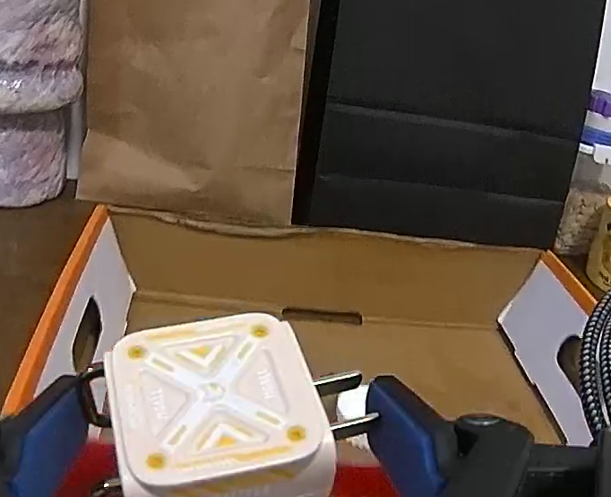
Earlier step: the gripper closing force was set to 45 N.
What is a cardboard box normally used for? Storing or carrying things.
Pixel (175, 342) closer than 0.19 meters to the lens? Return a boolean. true
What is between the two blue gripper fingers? It is a white plug-in charger with yellow markings and two metal prongs.
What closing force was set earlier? 45 N.
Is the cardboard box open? Yes, the cardboard box is open.
